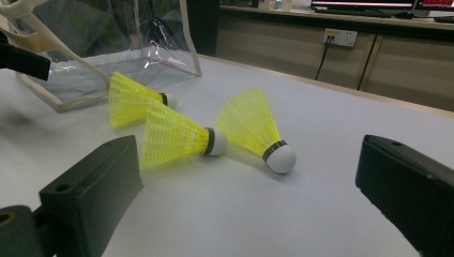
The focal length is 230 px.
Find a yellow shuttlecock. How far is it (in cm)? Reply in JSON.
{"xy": [244, 120], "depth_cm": 22.5}
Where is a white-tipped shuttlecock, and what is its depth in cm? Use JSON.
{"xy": [177, 139], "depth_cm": 20.1}
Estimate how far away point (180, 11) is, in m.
0.380
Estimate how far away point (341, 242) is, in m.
0.154
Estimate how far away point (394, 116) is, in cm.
33.2
